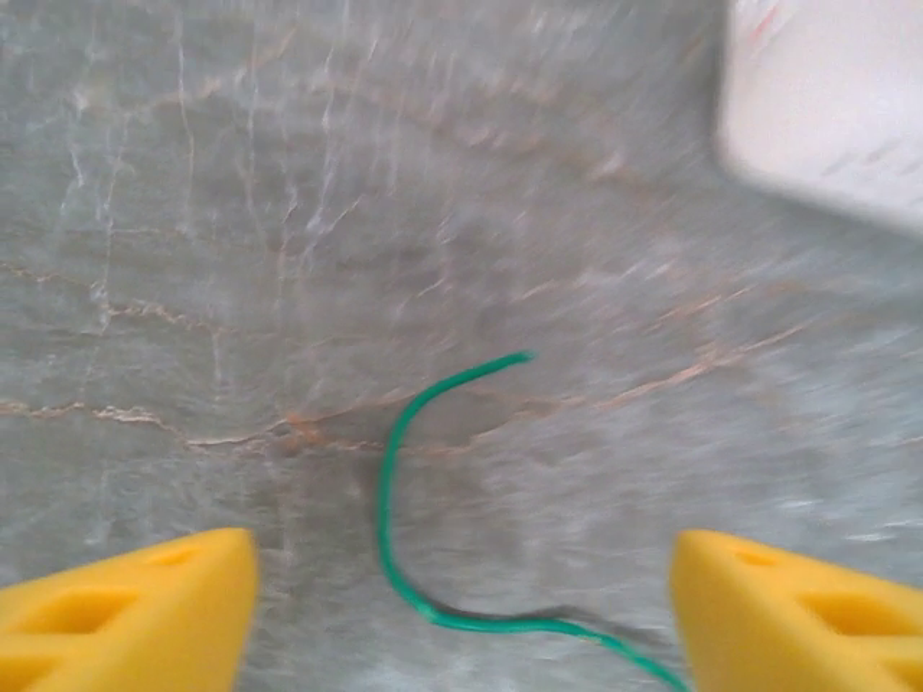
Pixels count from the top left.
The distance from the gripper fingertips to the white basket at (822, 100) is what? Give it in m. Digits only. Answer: 0.132
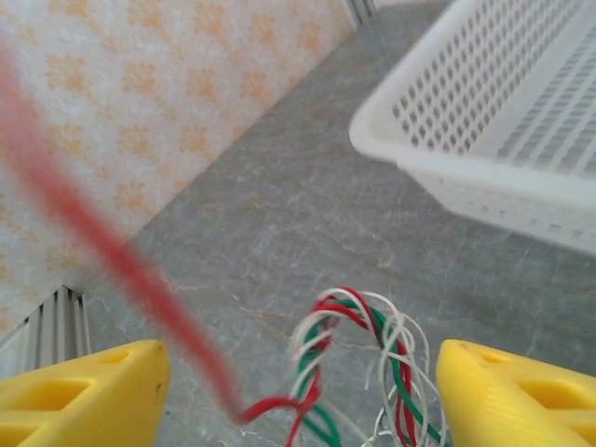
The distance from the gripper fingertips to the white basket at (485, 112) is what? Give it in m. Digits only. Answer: 0.292
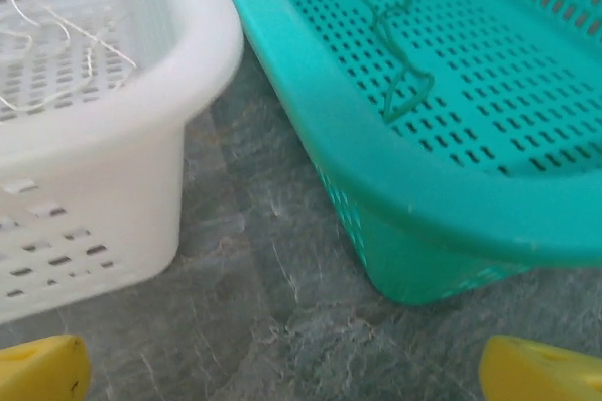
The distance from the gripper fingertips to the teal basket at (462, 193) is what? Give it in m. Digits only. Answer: 0.060
